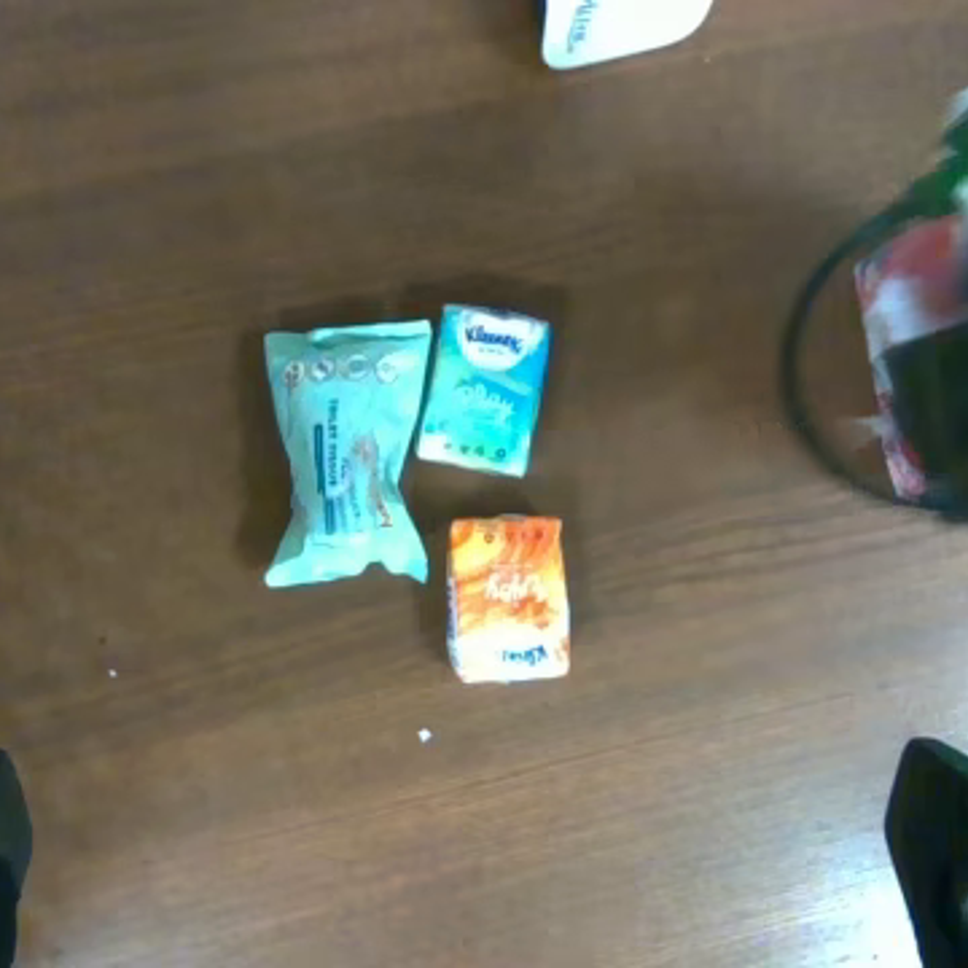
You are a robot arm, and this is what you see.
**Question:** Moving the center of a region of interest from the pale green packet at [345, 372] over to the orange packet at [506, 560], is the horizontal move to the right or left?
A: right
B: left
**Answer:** A

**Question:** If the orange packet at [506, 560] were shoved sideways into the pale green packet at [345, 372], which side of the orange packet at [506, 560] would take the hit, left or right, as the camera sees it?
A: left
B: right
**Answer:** A

